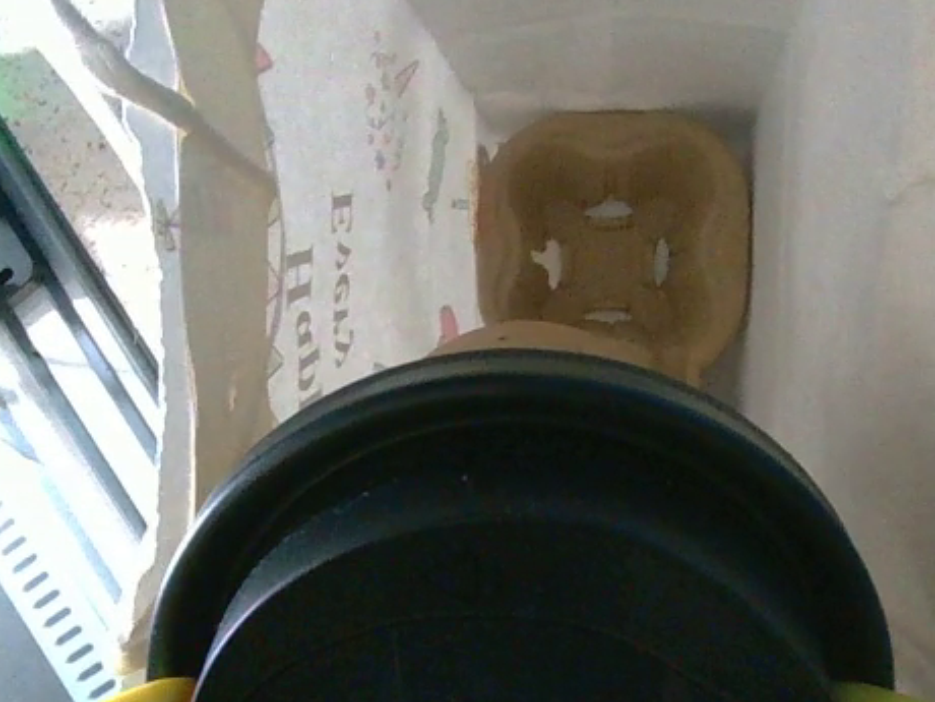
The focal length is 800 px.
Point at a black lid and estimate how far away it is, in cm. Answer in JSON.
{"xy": [515, 619], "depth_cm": 7.3}
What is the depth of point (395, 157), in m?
0.233
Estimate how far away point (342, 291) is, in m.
0.204
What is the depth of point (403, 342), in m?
0.251
